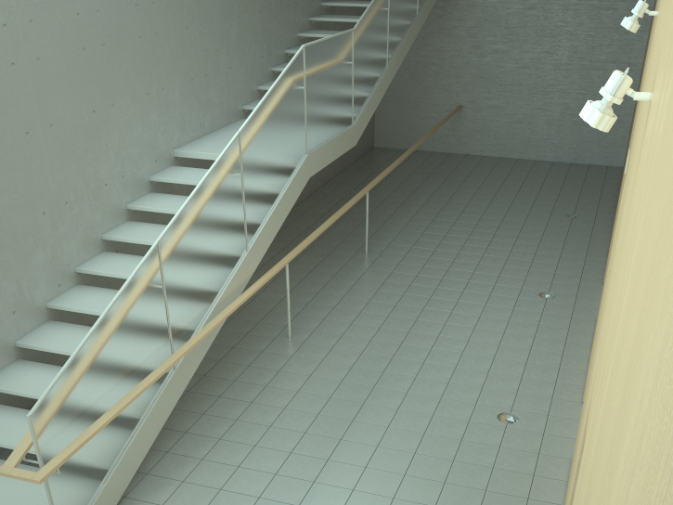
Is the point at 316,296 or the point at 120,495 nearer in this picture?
the point at 120,495

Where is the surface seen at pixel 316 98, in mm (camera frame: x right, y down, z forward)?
(-206, -1516, 8774)

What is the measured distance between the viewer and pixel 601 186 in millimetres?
13800

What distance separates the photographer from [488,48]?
1518 centimetres

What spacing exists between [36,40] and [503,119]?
1009 centimetres

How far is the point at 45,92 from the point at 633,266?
6.49 meters

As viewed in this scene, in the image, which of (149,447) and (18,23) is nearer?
(149,447)

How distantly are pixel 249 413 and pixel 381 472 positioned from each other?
1.46 m

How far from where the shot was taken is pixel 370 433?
21.6 ft

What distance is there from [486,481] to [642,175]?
4.34 metres

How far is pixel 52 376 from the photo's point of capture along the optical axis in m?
6.54

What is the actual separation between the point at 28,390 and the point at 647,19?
39.2 ft

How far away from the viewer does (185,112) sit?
9.34 m

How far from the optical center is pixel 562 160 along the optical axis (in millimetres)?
15302

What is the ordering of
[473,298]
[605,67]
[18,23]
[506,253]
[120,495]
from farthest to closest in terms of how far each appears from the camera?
[605,67], [506,253], [473,298], [18,23], [120,495]

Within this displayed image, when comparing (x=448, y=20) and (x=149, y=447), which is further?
(x=448, y=20)

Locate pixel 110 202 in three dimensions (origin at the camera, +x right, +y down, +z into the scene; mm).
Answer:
(-2200, -447, 8060)

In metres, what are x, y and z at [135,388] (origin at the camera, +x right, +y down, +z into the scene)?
(-1.44, 0.96, 5.60)

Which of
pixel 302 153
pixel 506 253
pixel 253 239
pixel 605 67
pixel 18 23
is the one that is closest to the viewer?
pixel 18 23

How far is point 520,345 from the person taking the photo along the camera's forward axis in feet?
26.7

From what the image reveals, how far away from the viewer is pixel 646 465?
0.55 m

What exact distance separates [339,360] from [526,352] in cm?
192

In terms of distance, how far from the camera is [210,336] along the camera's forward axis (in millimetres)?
6826
